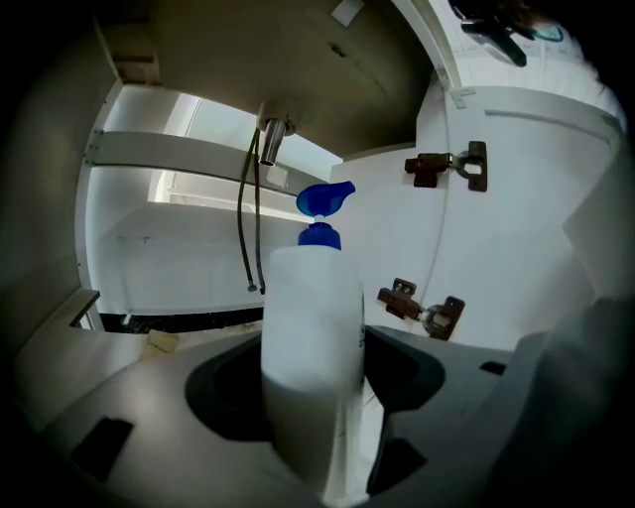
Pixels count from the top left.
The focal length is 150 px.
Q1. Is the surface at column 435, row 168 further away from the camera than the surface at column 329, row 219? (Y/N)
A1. N

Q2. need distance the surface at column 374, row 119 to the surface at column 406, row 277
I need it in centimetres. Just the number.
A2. 29.4

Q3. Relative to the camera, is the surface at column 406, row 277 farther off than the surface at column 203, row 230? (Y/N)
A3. N

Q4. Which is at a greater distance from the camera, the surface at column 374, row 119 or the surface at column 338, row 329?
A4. surface at column 374, row 119

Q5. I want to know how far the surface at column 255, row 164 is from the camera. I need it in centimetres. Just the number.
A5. 35.2

